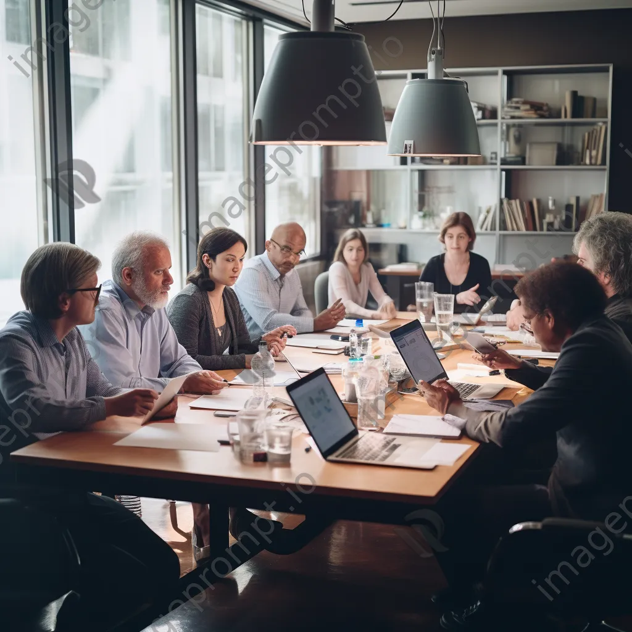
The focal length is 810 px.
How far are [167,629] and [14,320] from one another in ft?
3.86

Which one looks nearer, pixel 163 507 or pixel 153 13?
pixel 163 507

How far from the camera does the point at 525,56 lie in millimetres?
6941

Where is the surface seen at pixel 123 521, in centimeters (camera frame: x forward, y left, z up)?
(233, 55, -59)

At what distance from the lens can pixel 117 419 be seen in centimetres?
256

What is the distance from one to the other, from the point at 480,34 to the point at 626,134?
4.93 ft

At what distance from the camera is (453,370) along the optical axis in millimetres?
3467

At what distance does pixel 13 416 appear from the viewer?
2273 millimetres

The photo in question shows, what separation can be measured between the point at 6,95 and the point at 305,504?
2454 mm

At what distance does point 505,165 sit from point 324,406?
519 centimetres

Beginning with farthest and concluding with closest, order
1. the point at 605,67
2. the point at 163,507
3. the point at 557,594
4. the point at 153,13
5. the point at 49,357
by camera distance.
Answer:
the point at 605,67, the point at 153,13, the point at 163,507, the point at 49,357, the point at 557,594

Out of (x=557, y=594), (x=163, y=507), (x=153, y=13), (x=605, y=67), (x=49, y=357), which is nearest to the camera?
(x=557, y=594)

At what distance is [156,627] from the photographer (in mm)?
2787

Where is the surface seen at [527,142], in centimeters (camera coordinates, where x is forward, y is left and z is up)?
(707, -183, 151)

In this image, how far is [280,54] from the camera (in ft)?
7.21

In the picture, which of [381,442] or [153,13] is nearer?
[381,442]

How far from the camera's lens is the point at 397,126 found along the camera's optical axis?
3586 mm

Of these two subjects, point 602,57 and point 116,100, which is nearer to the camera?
point 116,100

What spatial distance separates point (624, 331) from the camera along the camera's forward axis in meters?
2.91

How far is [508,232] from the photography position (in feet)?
22.9

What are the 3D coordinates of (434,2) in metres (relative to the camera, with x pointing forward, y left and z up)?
(6.32, -0.92, 2.43)

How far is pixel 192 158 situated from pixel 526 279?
3.21 meters

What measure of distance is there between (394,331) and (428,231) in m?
4.37
